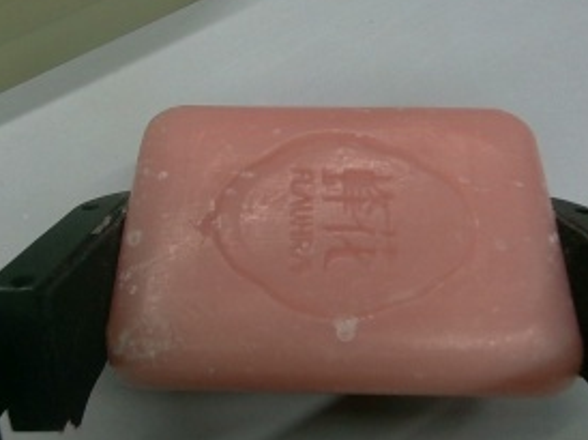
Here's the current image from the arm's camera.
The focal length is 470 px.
The estimated length of the pink soap bar is 7.1 cm.
The range from the camera to the pink soap bar is 7.3 cm.
For the pink soap bar, the width is 4.7 cm.
